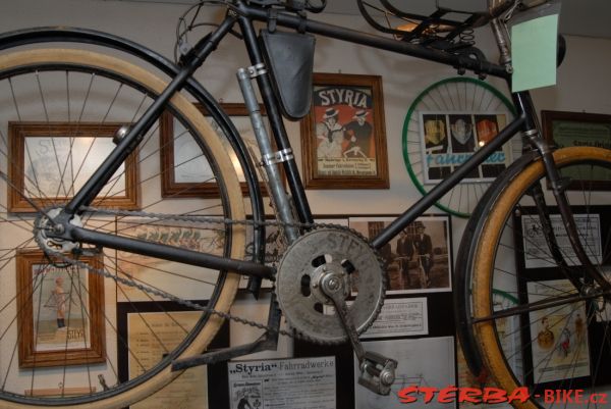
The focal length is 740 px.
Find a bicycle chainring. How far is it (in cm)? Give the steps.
Pixel: (327, 265)
Opposite edges: (300, 337), (356, 233)
Apparent size = sqrt((356 - 300)^2 + (337 - 233)^2) = 118 px
Physical size ≈ 22.3 cm
Distance from the camera = focal length * physical size / apparent size = 740 * 22.3 / 118 = 139.8 cm
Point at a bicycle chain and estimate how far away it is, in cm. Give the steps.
Pixel: (177, 298)
Opposite edges: (37, 243), (379, 258)
Apparent size = sqrt((379 - 37)^2 + (258 - 243)^2) = 342 px
Physical size ≈ 63.4 cm
Distance from the camera = focal length * physical size / apparent size = 740 * 63.4 / 342 = 137.2 cm
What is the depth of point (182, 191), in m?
1.642
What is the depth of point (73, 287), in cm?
158.8
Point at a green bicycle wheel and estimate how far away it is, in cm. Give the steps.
Pixel: (456, 139)
Opposite edges: (443, 210), (466, 78)
Apparent size = sqrt((466 - 443)^2 + (210 - 78)^2) = 134 px
Physical size ≈ 33.2 cm
Distance from the camera = focal length * physical size / apparent size = 740 * 33.2 / 134 = 183.3 cm
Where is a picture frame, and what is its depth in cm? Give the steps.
Pixel: (54, 170)
Opposite edges: (10, 160), (137, 170)
Apparent size = sqrt((137 - 10)^2 + (170 - 160)^2) = 127 px
Physical size ≈ 27.4 cm
Distance from the camera = focal length * physical size / apparent size = 740 * 27.4 / 127 = 159.7 cm
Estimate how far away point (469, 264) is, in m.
1.484
